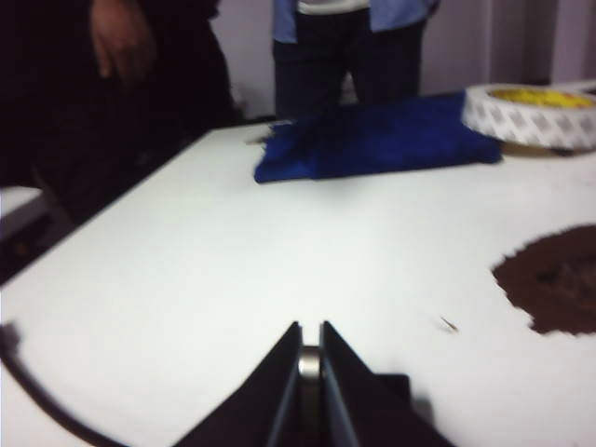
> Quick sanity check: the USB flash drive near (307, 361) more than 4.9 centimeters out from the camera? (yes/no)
Yes.
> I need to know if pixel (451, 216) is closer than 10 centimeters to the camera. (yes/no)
No.
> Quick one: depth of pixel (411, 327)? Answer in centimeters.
Maybe 19 centimeters.
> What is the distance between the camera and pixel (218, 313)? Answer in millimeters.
I'd estimate 215 millimeters.
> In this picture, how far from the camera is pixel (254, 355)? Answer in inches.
7 inches, roughly.
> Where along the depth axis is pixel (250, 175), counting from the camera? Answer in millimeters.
Its depth is about 398 millimeters.
